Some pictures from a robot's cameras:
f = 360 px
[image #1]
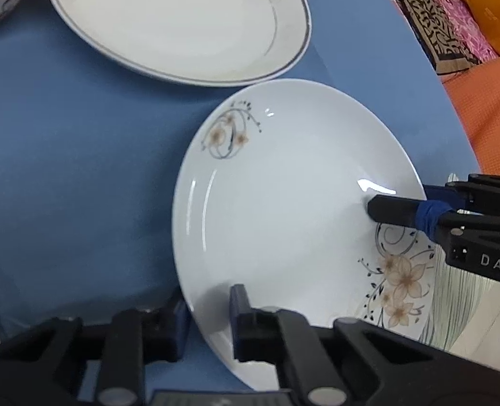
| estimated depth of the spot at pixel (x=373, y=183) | 220 millimetres |
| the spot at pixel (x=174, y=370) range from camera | 153 millimetres |
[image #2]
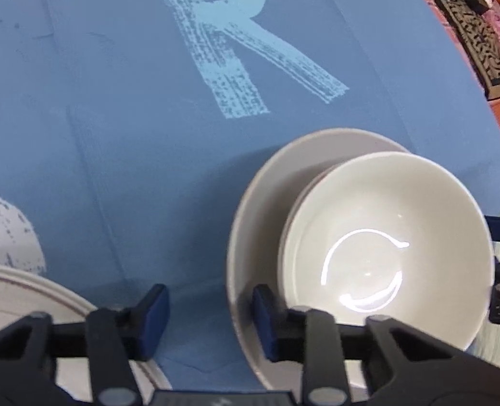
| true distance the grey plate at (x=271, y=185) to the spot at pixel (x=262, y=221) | 16 millimetres |
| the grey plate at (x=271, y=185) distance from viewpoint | 152 millimetres |
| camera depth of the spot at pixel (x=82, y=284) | 172 millimetres |
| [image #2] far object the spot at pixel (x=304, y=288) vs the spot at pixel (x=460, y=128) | the spot at pixel (x=460, y=128) |
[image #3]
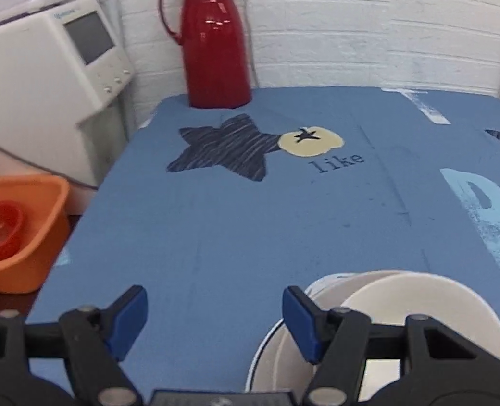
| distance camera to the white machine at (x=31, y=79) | 545 millimetres |
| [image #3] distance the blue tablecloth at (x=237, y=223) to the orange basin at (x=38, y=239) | 353 millimetres |
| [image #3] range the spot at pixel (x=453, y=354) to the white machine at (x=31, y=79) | 707 millimetres |
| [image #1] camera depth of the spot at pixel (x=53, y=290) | 138 millimetres |
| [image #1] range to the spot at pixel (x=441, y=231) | 181 millimetres |
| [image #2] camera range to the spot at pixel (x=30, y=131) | 181 millimetres |
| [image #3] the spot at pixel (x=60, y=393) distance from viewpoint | 53 millimetres |
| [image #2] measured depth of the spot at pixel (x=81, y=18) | 212 millimetres |
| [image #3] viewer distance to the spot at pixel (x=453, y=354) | 75 millimetres |
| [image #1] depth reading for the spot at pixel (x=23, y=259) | 135 millimetres |
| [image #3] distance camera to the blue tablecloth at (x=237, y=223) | 414 millimetres |
